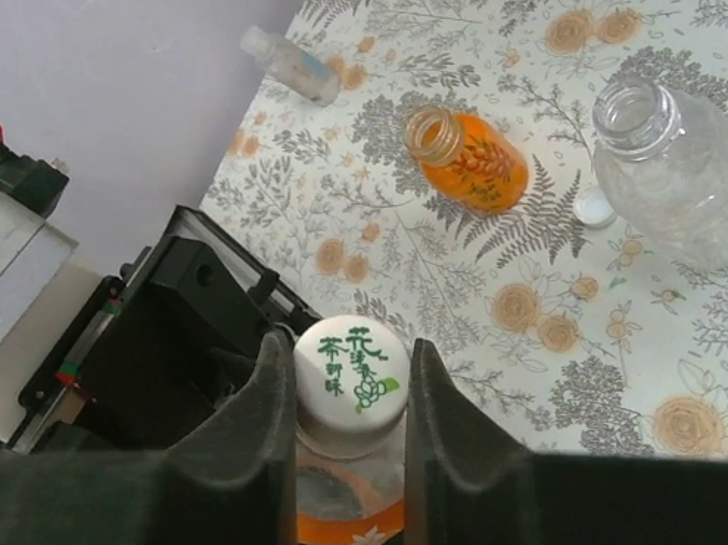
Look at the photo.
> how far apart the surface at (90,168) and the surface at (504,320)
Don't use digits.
fifty-three centimetres
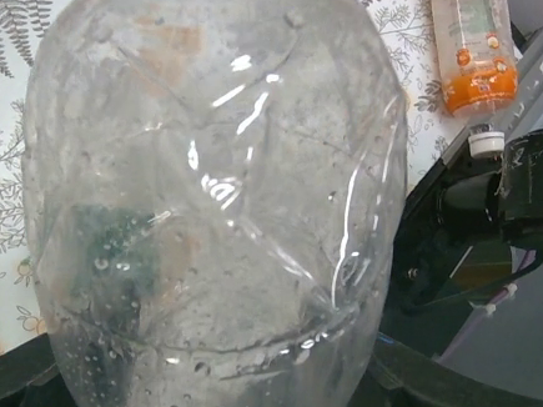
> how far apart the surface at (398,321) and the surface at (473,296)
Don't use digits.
ten centimetres
